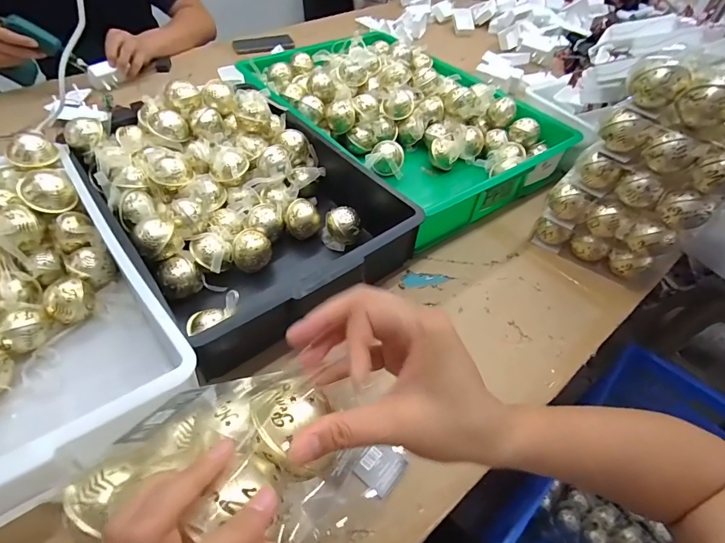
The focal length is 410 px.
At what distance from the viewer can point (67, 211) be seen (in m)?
0.531

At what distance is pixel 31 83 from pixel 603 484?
127.9 cm

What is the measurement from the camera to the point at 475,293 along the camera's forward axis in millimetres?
590

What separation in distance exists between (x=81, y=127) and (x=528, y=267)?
27.79 inches

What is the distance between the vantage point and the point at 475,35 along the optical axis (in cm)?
124.6

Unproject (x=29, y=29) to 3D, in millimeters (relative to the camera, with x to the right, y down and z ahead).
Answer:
(-683, -498, 838)

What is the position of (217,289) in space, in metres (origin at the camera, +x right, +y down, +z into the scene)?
(-0.202, 0.025, 0.568)

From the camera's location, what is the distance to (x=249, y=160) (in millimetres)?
651

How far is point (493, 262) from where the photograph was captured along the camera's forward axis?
63.1cm

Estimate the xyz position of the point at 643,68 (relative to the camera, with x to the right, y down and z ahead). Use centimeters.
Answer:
(32.6, -23.6, 47.4)

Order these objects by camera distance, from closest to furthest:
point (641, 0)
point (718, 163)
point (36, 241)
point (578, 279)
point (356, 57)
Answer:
1. point (718, 163)
2. point (36, 241)
3. point (578, 279)
4. point (356, 57)
5. point (641, 0)

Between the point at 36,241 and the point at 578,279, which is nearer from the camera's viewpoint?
the point at 36,241

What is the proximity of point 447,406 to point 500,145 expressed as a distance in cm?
66.6

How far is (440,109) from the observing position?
2.629 ft

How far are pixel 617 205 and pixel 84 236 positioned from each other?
72.3cm

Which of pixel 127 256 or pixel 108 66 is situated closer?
pixel 127 256

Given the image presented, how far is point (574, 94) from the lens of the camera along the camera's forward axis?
0.808m

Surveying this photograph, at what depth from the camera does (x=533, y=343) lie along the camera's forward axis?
54.0cm

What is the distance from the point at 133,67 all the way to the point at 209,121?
1.634 ft

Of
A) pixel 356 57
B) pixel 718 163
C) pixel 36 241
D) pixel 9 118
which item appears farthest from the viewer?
pixel 9 118

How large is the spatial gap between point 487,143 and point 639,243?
13.60 inches

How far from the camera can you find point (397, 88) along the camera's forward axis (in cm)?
77.2
